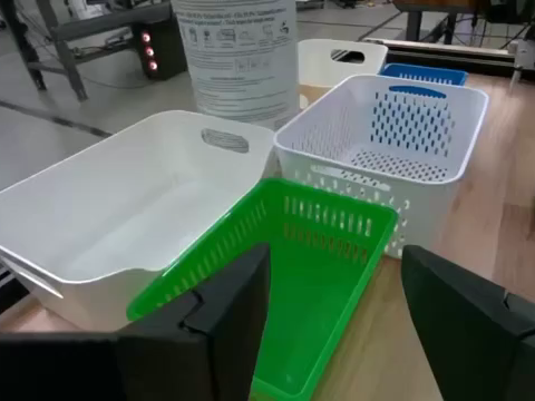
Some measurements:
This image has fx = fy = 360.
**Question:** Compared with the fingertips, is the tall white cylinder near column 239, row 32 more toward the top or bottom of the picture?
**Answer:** top

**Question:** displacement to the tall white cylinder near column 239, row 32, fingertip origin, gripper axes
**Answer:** 2.6 inches to the left / 3.4 inches up / 9.0 inches forward

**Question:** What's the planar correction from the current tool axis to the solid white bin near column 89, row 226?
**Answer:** 8.0 inches to the left / 2.8 inches down

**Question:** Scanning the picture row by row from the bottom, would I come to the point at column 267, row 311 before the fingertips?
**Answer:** yes

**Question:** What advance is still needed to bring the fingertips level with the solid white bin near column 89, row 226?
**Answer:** 7.6 inches

